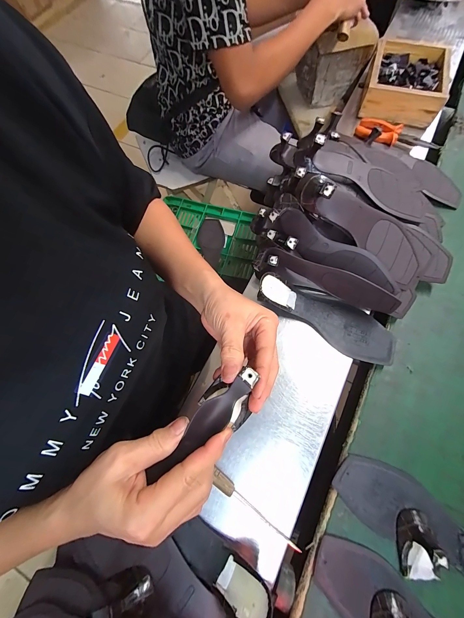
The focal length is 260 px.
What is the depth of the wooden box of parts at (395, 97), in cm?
56.6
